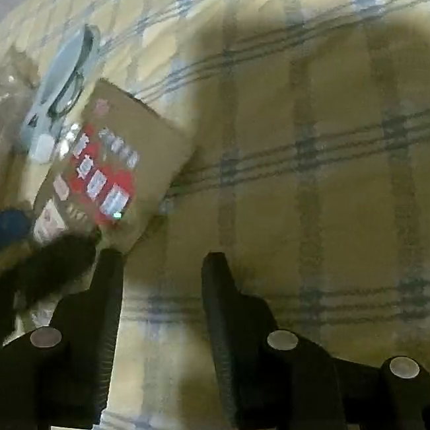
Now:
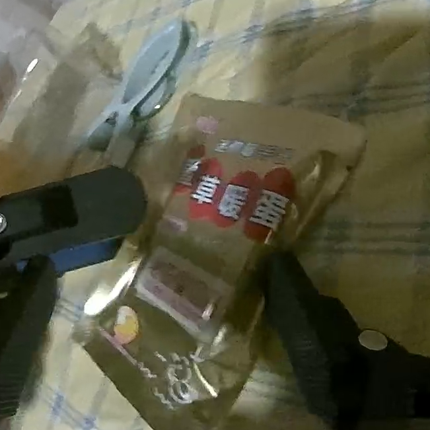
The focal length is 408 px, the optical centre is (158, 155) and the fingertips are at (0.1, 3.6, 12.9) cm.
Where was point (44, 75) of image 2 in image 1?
out of view
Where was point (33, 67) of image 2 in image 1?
out of view
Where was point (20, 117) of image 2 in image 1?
out of view
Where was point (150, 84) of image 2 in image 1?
[62, 84]
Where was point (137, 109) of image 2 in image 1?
[52, 107]
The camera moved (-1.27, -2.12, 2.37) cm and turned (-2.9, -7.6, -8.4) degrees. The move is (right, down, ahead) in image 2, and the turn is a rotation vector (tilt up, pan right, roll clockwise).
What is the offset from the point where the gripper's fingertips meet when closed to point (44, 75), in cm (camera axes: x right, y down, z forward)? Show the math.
Same point in image 1: out of view, so can't triangulate
Estimated depth ~ 20.4 cm
Right of the camera ~ -5.9 cm
Down from the camera ~ -4.2 cm
Offset = (right, down, depth) - fingertips = (-5.9, -4.2, 20.4) - (0.1, 3.6, 12.9) = (-6.0, -7.8, 7.5) cm
Between the fingers? no
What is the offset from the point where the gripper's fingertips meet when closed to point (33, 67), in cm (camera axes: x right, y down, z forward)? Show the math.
Same point in image 1: out of view, so can't triangulate
Estimated depth ~ 20.0 cm
Right of the camera ~ -6.5 cm
Down from the camera ~ -4.5 cm
Offset = (right, down, depth) - fingertips = (-6.5, -4.5, 20.0) - (0.1, 3.6, 12.9) = (-6.6, -8.1, 7.1) cm
Between the fingers? no
